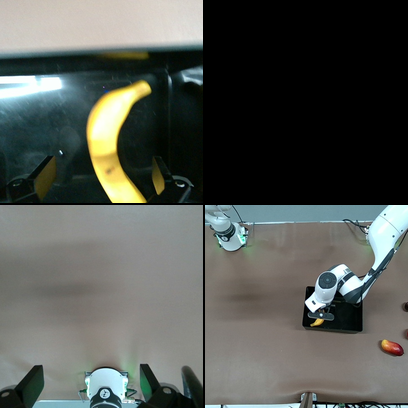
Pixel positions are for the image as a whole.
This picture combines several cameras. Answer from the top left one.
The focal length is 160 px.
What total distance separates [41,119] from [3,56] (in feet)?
0.35

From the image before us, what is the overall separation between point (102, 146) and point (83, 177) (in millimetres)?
79

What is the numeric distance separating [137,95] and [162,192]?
0.385ft

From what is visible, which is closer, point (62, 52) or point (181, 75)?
point (62, 52)

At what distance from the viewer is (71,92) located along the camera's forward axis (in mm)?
221

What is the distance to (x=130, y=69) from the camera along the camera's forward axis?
21.0 cm

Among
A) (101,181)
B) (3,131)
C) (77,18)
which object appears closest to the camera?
(101,181)

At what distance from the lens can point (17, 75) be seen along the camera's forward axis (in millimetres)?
222

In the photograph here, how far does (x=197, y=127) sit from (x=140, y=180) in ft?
0.37

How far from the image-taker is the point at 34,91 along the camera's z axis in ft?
0.73

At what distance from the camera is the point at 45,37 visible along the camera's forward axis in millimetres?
215

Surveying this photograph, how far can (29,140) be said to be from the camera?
0.23 m

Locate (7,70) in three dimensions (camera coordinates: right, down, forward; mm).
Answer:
(-112, -38, 204)

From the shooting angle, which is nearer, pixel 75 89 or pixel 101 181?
pixel 101 181

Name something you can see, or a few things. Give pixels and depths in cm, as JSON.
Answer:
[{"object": "box wall", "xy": [104, 57], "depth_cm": 14.5}, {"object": "banana", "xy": [106, 143], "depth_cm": 18.5}]

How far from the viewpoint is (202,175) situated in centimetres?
16.6

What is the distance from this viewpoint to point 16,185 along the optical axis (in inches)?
4.17

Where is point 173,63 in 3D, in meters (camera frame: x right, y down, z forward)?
(0.084, -0.045, 0.186)
